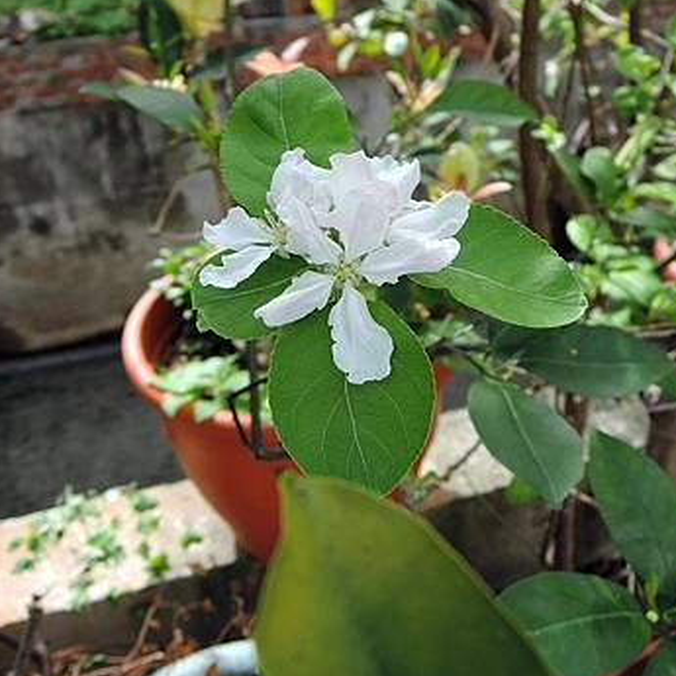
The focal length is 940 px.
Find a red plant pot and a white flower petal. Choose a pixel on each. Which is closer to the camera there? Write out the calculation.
Red plant pot: at (216, 435), depth ≈ 54.3 cm
White flower petal: at (408, 257), depth ≈ 23.9 cm
Compare the depths: 23.9 < 54.3
Answer: white flower petal
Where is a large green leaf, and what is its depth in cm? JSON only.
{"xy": [377, 618], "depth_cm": 15.9}
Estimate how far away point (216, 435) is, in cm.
54.3
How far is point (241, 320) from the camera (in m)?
0.245
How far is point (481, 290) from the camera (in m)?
0.248
